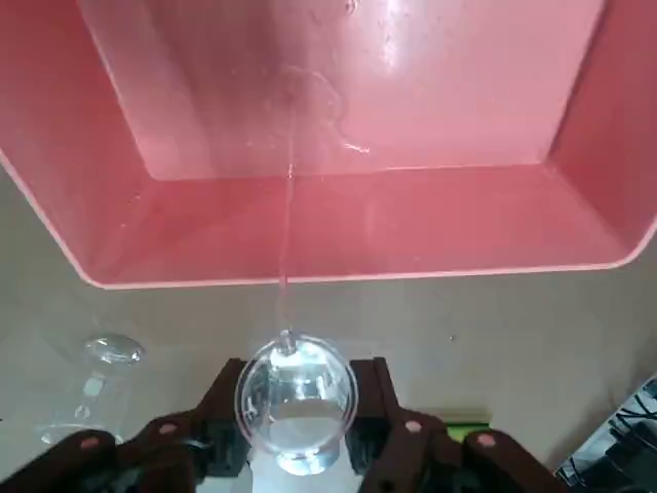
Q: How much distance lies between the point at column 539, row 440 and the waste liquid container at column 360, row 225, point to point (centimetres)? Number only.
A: 64.5
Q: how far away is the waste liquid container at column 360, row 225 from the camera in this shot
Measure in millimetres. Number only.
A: 261
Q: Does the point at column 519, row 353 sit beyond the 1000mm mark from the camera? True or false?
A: False
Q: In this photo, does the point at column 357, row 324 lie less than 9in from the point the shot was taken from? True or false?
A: False
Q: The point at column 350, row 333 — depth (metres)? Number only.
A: 0.447
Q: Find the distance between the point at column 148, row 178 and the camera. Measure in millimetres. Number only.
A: 294
